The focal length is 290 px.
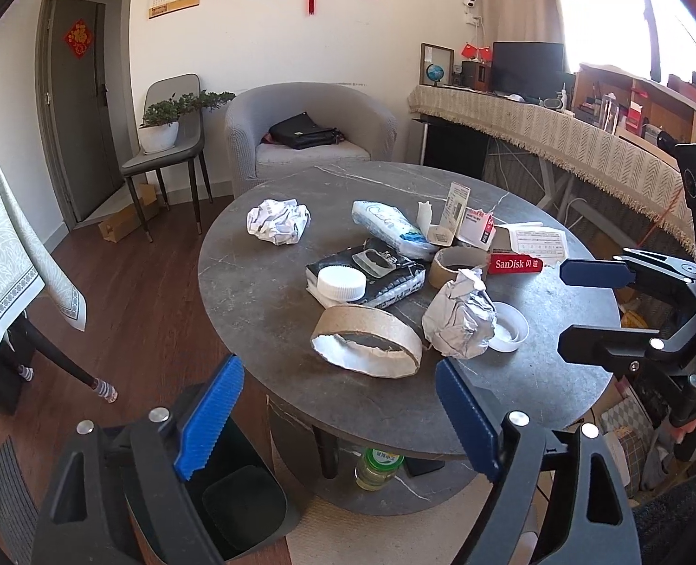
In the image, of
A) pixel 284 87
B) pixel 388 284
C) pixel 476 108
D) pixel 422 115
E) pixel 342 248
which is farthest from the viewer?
pixel 422 115

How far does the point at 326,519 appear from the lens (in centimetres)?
43.6

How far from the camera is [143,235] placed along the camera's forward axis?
1274 millimetres

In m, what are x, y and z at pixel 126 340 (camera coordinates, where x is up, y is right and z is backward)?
(-0.201, -0.755, -0.748)

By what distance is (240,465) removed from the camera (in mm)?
501

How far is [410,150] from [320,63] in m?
0.777

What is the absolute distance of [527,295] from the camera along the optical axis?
0.219 m

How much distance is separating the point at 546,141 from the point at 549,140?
0.050 ft

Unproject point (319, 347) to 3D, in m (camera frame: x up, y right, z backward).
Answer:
(-0.036, -0.016, -0.155)

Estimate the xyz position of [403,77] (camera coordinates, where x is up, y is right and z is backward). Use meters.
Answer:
(1.265, 0.358, -1.412)

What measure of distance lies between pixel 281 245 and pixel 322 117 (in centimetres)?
136.6

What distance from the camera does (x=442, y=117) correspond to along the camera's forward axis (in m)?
1.298

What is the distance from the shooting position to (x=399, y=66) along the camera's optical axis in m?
1.357

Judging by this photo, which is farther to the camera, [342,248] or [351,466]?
[351,466]

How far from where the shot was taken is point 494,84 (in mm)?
1297

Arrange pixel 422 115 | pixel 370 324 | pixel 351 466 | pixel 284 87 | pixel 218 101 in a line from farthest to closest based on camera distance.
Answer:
pixel 422 115, pixel 284 87, pixel 218 101, pixel 351 466, pixel 370 324

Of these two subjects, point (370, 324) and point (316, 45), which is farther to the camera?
point (316, 45)

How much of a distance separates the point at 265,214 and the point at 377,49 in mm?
1685

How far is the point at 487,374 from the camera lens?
159 millimetres

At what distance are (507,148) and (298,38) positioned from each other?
1377mm

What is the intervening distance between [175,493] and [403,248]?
0.676 feet

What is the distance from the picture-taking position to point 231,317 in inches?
7.39

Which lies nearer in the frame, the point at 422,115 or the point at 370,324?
the point at 370,324
